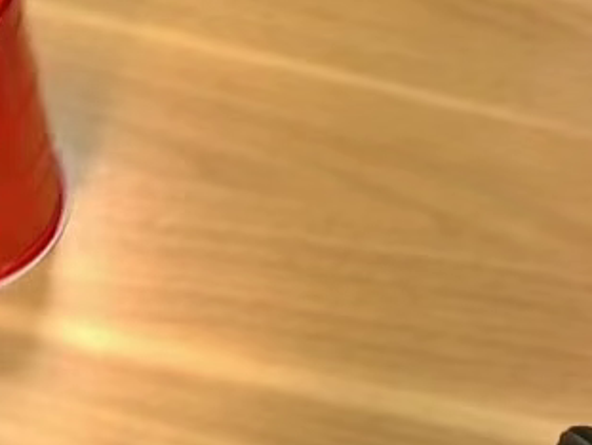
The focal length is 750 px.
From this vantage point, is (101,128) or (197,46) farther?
(197,46)

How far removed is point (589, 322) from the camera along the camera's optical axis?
332mm

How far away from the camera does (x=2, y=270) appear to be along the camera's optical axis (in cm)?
26.4

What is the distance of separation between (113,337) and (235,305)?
4.9cm

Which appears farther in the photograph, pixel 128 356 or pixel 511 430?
pixel 511 430

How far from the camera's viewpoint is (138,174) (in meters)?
0.312

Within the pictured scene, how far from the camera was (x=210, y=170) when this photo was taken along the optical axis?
32.2 centimetres

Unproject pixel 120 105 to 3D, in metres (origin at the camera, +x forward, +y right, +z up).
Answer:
(0.328, -0.079, 0.053)

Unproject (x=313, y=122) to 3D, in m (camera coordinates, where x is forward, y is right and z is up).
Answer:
(0.353, 0.007, 0.047)

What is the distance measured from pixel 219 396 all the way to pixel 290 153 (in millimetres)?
121

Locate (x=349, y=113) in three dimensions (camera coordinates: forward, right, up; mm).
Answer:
(363, 24, 52)

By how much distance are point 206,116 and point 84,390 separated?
140 millimetres

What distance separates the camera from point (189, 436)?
257 millimetres

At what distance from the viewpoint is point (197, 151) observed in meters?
0.326

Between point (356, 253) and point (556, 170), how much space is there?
0.121 metres

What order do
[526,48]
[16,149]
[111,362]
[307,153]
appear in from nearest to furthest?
[16,149], [111,362], [307,153], [526,48]

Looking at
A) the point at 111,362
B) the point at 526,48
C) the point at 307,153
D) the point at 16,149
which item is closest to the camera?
the point at 16,149

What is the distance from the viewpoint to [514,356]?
313 mm

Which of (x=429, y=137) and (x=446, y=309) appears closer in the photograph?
(x=446, y=309)

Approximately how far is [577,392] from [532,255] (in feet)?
0.206

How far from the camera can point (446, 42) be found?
0.409 meters

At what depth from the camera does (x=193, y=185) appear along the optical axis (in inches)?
12.44

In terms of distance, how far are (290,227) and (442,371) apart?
0.083 metres
